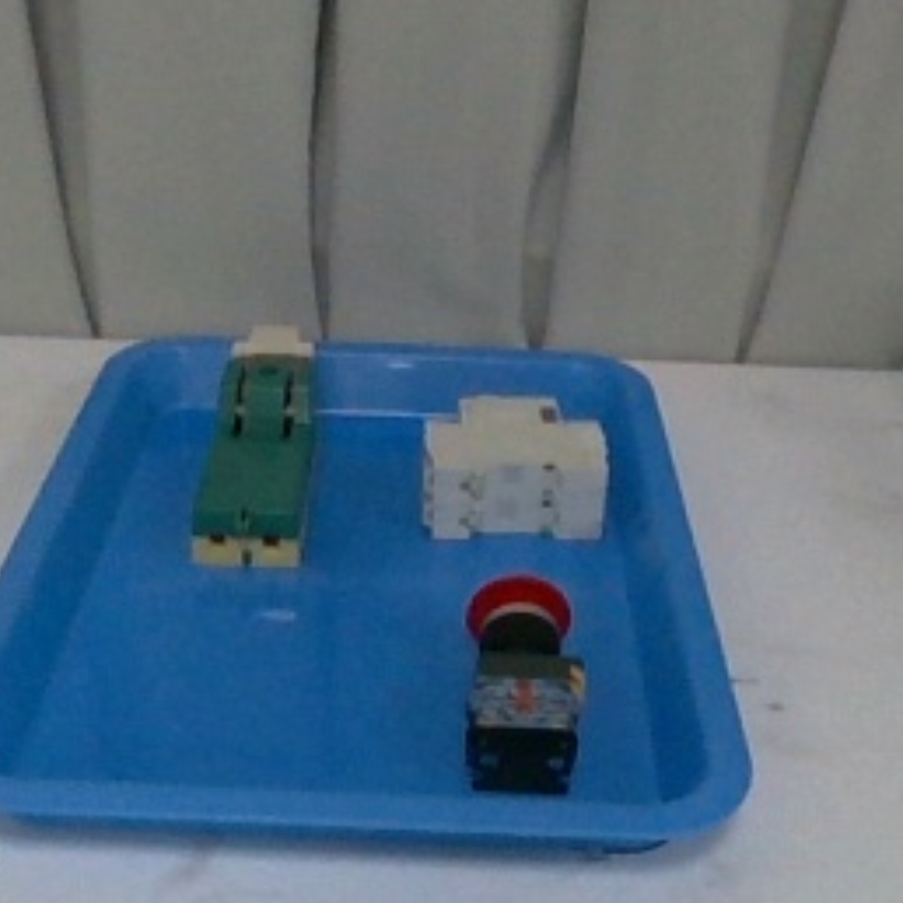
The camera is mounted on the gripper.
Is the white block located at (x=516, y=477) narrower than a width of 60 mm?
no

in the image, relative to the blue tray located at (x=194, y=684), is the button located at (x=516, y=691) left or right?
right

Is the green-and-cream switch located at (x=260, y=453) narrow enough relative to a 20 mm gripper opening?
no

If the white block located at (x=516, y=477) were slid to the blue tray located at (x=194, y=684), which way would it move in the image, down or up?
down

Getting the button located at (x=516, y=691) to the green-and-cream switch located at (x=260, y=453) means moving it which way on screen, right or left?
left

